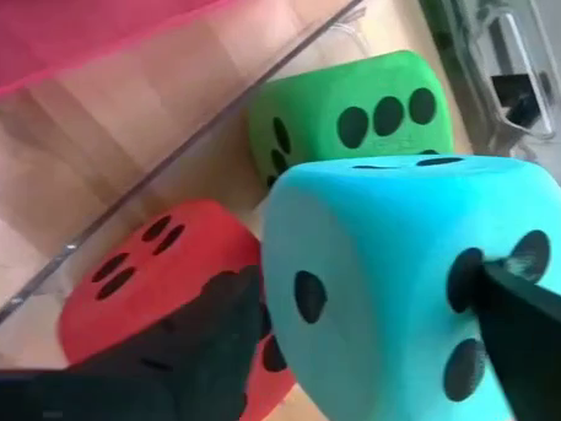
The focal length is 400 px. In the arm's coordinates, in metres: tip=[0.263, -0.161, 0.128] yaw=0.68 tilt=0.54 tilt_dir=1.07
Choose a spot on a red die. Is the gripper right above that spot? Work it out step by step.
Red die: pixel (143, 282)
Going straight down, the gripper lands at: (374, 285)
Offset right in the image ≈ -0.054 m
Offset up in the image ≈ -0.011 m
Image right, in the arm's axes = (cos(yaw), sin(yaw)) = (cos(0.68), sin(0.68)) = (0.778, 0.629)
Image up, in the arm's axes = (-sin(yaw), cos(yaw)) = (-0.629, 0.778)
Move = offset right * image right + offset up * image up = -0.054 * (0.778, 0.629) + (-0.011) * (-0.629, 0.778) = (-0.035, -0.043) m
Goal = tip + move = (0.263, -0.161) + (-0.035, -0.043) = (0.228, -0.204) m
Distance to move = sqrt((-0.035)^2 + (-0.043)^2) = 0.055 m
Lined up (within 0.02 m)? 0.055 >= 0.02, so no
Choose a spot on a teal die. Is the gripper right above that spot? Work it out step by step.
Teal die: pixel (399, 282)
Going straight down, the gripper lands at: (374, 285)
Offset right in the image ≈ -0.003 m
Offset up in the image ≈ 0.006 m
Image right, in the arm's axes = (cos(yaw), sin(yaw)) = (cos(0.68), sin(0.68)) = (0.778, 0.629)
Image up, in the arm's axes = (-sin(yaw), cos(yaw)) = (-0.629, 0.778)
Move = offset right * image right + offset up * image up = -0.003 * (0.778, 0.629) + 0.006 * (-0.629, 0.778) = (-0.006, 0.003) m
Goal = tip + move = (0.263, -0.161) + (-0.006, 0.003) = (0.257, -0.158) m
Distance to move = sqrt((-0.006)^2 + 0.003^2) = 0.007 m
Lined up (within 0.02 m)? 0.007 < 0.02, so yes
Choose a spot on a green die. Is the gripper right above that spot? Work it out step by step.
Green die: pixel (350, 117)
Going straight down, the gripper lands at: (374, 285)
Offset right in the image ≈ 0.027 m (as if seen from straight overhead; perspective puts the point's pixel left of the landing spot)
Offset up in the image ≈ 0.050 m
Image right, in the arm's axes = (cos(yaw), sin(yaw)) = (cos(0.68), sin(0.68)) = (0.778, 0.629)
Image up, in the arm's axes = (-sin(yaw), cos(yaw)) = (-0.629, 0.778)
Move = offset right * image right + offset up * image up = 0.027 * (0.778, 0.629) + 0.050 * (-0.629, 0.778) = (-0.010, 0.056) m
Goal = tip + move = (0.263, -0.161) + (-0.010, 0.056) = (0.253, -0.105) m
Distance to move = sqrt((-0.010)^2 + 0.056^2) = 0.057 m
Lined up (within 0.02 m)? 0.057 >= 0.02, so no
